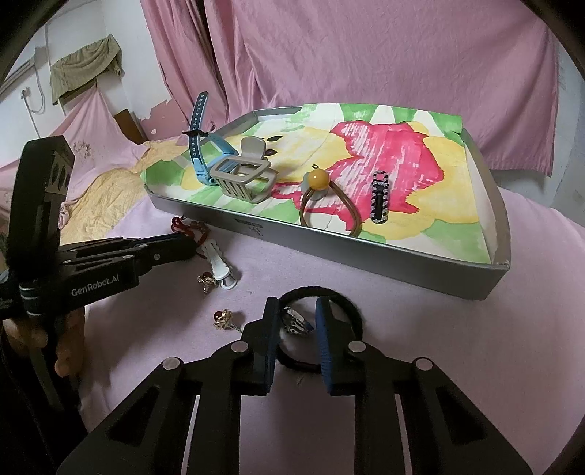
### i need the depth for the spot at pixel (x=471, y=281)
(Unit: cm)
9.4

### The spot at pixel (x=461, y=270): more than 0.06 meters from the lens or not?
yes

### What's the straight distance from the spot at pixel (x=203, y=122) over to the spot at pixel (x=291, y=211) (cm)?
163.0

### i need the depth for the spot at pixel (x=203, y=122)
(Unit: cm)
138.1

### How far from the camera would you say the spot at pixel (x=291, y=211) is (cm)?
18.5

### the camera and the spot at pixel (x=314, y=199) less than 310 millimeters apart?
yes

